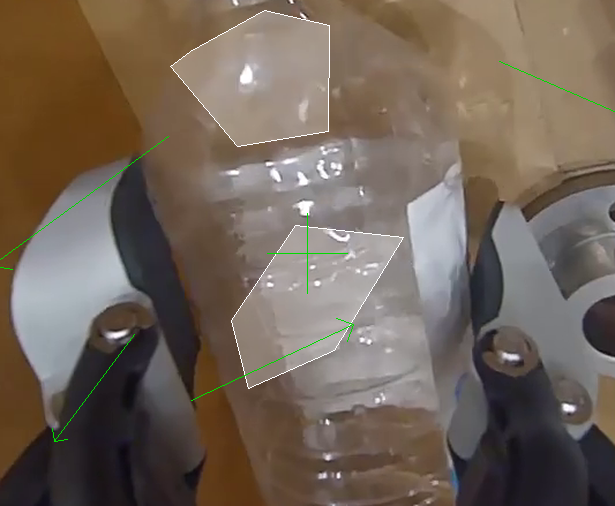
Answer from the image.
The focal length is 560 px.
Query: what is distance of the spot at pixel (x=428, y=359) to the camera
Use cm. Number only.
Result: 11.5
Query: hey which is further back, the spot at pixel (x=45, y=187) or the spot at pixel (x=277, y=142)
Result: spot at pixel (x=45, y=187)
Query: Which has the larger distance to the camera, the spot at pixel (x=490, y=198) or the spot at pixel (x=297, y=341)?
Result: spot at pixel (x=490, y=198)
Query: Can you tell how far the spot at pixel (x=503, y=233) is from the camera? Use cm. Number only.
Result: 10.8
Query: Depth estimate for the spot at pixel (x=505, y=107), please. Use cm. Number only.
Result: 12.7
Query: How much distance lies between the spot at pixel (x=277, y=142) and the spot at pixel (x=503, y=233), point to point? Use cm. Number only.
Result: 4.8
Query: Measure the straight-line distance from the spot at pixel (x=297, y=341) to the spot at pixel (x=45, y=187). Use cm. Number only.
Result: 8.2
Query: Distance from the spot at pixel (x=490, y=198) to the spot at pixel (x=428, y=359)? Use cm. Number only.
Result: 4.7
